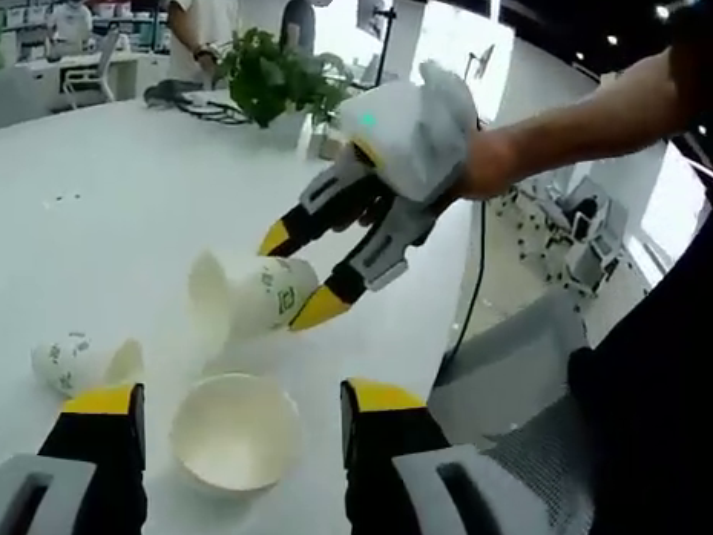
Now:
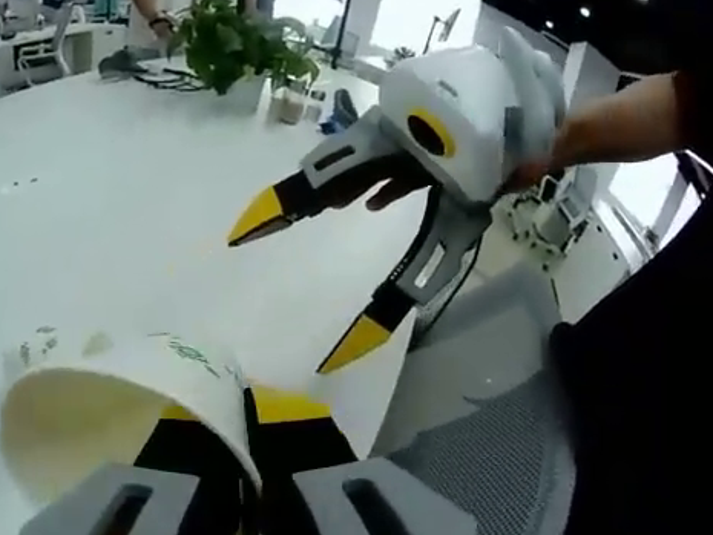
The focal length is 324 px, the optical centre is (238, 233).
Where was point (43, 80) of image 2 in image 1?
[88, 104]
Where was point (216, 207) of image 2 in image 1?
[255, 236]
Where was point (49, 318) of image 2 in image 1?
[79, 323]
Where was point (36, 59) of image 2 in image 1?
[80, 83]
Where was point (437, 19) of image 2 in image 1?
[472, 55]
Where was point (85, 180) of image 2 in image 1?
[127, 201]
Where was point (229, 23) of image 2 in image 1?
[271, 58]
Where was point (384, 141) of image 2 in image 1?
moved
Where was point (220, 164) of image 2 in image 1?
[259, 196]
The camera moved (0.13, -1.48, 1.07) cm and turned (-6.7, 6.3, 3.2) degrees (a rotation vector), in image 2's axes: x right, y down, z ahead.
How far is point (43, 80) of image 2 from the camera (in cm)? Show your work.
Same point in image 1: (88, 104)
Lens distortion: too large to triangulate
Depth ~ 208.2 cm
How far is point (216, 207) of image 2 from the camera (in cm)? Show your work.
Same point in image 1: (255, 236)
Lens distortion: small
Without the rotation = (255, 236) rotated by (6.7, -6.3, -3.2) degrees = (218, 198)
Disparity in y = 198 - 207 = -9 px, too small to triangulate
Depth ~ 48.8 cm
